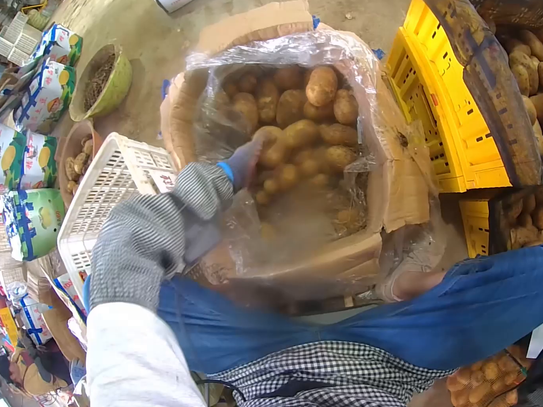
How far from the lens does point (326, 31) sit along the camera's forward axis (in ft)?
1.22

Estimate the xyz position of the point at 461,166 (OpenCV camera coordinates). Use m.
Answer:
(0.367, -0.072, 0.363)

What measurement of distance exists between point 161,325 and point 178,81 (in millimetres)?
493

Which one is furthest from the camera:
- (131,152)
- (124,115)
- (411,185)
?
(124,115)

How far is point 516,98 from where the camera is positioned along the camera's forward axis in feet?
0.53

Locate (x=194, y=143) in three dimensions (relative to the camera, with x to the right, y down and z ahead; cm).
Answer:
(-18.0, -13.5, 52.9)

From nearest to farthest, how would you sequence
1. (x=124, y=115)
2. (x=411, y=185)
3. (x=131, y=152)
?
(x=411, y=185)
(x=131, y=152)
(x=124, y=115)

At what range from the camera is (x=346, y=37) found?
35.0 centimetres

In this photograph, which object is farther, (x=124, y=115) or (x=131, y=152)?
(x=124, y=115)

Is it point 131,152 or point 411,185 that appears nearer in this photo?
point 411,185

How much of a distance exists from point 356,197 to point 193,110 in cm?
43.6

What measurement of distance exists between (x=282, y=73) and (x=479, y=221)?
26.34 inches

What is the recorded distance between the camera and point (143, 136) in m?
0.86

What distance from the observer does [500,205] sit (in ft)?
1.14

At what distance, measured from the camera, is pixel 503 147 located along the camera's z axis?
214 mm

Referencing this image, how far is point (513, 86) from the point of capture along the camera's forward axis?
0.520ft

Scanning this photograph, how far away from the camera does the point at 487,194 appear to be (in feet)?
1.31

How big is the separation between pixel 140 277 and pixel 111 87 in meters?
0.92

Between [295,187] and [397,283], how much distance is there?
1.123 feet

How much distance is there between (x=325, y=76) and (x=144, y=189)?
1.517 ft

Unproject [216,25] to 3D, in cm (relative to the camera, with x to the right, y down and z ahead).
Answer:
(-16.4, -46.1, 50.2)

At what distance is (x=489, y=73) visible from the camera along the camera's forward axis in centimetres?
19.5
